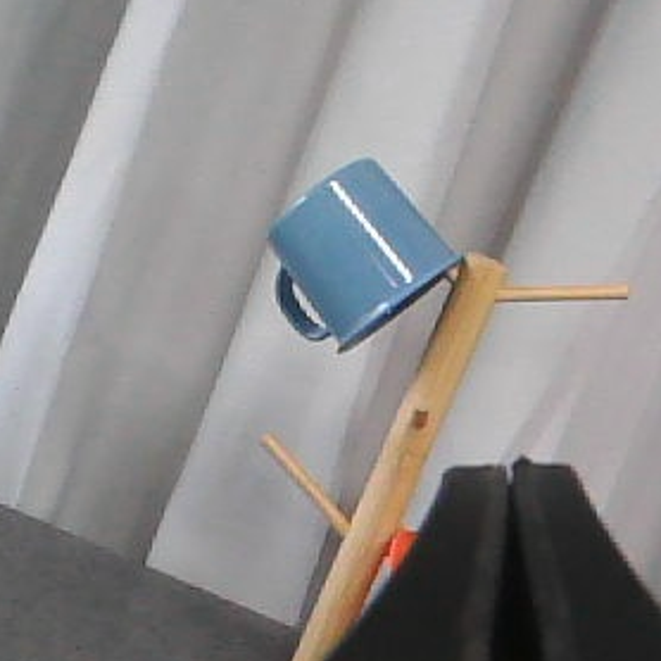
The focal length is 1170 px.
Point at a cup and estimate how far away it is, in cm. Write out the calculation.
Position in the image: (357, 248)
Edges: (299, 201), (395, 313)
Apparent span = √((395 - 299)² + (313 - 201)²) = 148 px
Real span ≈ 6.8 cm
Distance from the camera = focal length × real span / apparent span = 1170 × 6.8 / 148 = 53.8 cm
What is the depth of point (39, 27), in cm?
72.7
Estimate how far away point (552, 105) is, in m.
0.71
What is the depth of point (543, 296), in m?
0.56
